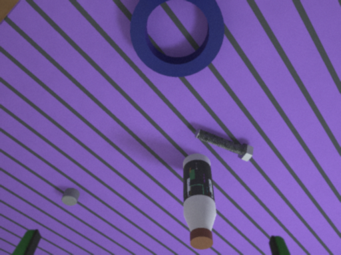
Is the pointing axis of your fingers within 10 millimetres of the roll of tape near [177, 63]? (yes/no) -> No.
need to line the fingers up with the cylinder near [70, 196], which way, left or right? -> The answer is left.
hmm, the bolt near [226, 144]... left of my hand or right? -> Right, judging by the image.
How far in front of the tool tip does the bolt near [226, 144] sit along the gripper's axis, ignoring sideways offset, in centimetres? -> 26 centimetres along the approach axis.
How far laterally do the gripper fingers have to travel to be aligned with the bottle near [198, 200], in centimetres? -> Looks like 4 centimetres right.
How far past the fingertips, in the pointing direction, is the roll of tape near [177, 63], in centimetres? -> Approx. 26 centimetres.
